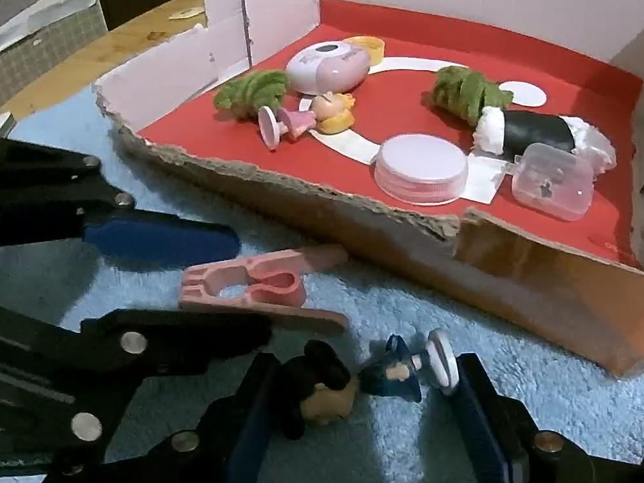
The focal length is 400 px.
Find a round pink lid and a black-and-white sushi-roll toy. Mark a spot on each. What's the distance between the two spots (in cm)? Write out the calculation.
Round pink lid: pixel (422, 166), depth ≈ 15.7 cm
Black-and-white sushi-roll toy: pixel (535, 129), depth ≈ 16.8 cm
Difference in the image plane ≈ 6.1 cm
Depth difference = 16.8 - 15.7 = 1.1 cm
Distance = sqrt(difference in the image plane^2 + depth difference^2) = sqrt(6.1^2 + 1.1^2) = 6.2 cm
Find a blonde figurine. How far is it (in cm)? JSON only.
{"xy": [320, 110], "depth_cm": 18.4}
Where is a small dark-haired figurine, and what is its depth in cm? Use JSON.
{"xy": [368, 382], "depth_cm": 11.1}
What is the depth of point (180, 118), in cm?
21.3
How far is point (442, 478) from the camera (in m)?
0.101
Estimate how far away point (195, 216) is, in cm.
16.6
